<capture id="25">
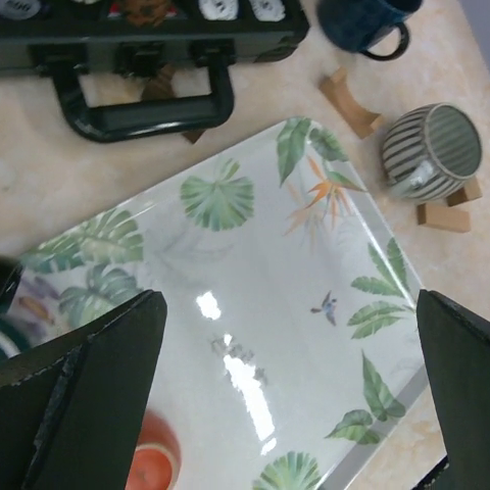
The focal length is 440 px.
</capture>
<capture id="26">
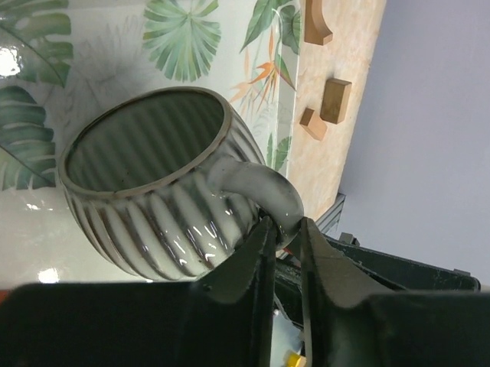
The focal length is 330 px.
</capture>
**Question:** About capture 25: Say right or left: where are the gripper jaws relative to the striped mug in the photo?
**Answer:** Left.

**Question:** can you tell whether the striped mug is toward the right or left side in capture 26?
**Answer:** Left.

